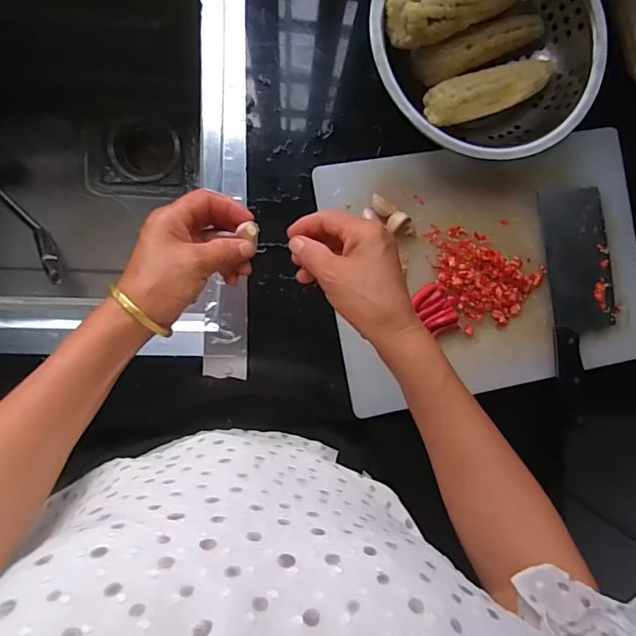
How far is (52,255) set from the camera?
0.70 meters

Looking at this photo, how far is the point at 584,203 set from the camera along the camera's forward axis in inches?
22.34

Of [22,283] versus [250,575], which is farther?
[22,283]

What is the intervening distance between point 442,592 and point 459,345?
0.38 m

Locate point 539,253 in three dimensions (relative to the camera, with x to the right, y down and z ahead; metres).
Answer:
(0.274, -0.081, 0.563)

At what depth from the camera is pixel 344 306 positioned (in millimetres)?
344

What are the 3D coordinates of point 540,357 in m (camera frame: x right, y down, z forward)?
(0.274, 0.047, 0.563)

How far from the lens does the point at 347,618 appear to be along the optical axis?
186mm

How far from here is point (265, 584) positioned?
194 millimetres

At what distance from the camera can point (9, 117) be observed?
2.290 ft

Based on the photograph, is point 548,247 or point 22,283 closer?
point 548,247

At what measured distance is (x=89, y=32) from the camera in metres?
0.69

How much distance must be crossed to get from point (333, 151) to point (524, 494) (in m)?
0.42

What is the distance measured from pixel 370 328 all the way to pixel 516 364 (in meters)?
0.30

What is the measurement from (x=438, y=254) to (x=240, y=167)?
25.2cm

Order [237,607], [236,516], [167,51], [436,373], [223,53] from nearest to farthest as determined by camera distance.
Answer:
[237,607]
[236,516]
[436,373]
[223,53]
[167,51]

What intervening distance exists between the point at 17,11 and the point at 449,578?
0.78 m

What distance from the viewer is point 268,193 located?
55.7 cm

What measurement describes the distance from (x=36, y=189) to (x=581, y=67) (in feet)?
2.56

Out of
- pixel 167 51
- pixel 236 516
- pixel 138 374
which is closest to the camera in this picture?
pixel 236 516

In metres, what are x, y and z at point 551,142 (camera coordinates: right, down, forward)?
(0.262, -0.197, 0.506)

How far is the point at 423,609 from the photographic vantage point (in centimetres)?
19.5

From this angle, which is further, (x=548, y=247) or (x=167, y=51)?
(x=167, y=51)
